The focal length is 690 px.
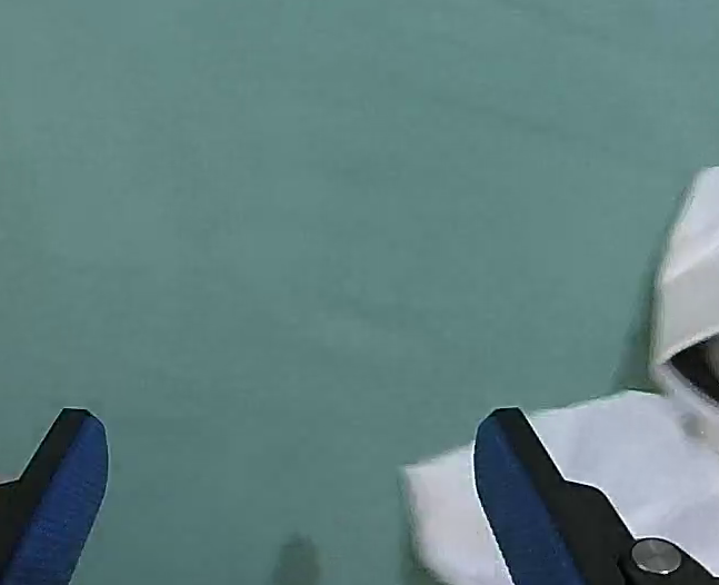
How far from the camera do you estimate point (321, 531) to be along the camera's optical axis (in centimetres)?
18.6

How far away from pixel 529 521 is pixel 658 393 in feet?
0.614

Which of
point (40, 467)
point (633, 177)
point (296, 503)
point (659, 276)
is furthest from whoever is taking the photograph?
point (633, 177)

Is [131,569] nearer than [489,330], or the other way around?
[131,569]

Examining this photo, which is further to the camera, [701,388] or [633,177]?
[633,177]

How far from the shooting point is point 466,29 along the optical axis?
368 millimetres

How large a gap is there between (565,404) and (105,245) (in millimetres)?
169

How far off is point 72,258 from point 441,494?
138 mm

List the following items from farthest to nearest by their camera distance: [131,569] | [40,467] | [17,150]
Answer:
[17,150] > [131,569] > [40,467]

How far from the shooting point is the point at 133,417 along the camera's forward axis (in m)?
0.187

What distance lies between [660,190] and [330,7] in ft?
0.658

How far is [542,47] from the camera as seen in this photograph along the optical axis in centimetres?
38.6

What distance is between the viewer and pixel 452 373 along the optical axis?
0.757 feet

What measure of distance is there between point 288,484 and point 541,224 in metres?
0.163

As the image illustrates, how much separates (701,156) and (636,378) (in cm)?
19.3

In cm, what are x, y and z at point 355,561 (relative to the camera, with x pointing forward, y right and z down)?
(18.4, 0.0, 7.6)

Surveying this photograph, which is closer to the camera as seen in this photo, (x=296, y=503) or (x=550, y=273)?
(x=296, y=503)

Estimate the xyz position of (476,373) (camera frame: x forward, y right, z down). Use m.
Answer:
(0.234, 0.040, 0.028)

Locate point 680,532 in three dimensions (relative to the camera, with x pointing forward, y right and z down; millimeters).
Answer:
(209, 112, 84)

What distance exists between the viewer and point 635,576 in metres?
0.075

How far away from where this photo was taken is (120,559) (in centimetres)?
16.3

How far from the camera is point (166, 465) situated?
7.18 inches

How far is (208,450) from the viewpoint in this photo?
189mm
